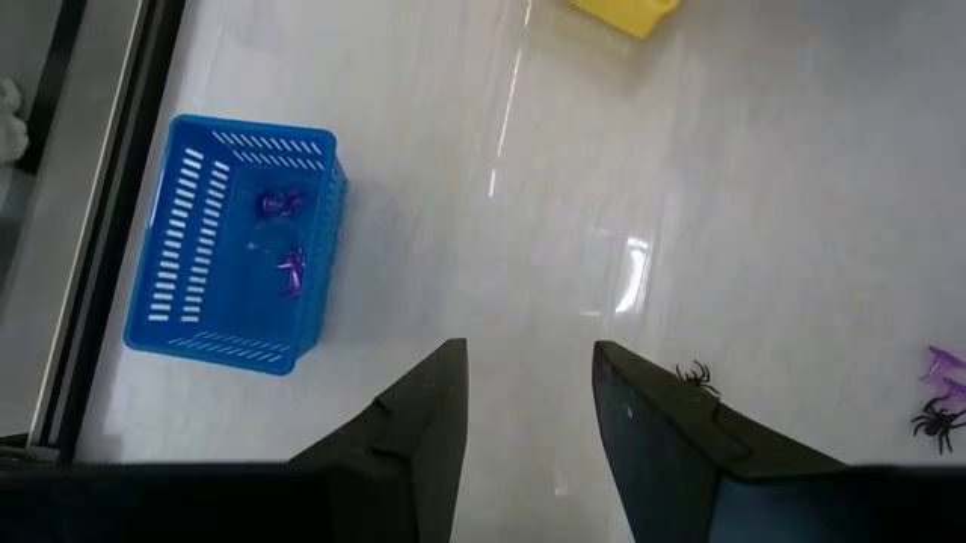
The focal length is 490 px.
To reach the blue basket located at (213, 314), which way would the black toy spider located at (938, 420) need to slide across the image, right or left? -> left
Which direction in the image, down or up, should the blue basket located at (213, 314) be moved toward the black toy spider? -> down
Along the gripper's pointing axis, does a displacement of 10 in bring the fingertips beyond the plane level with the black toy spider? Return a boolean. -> true
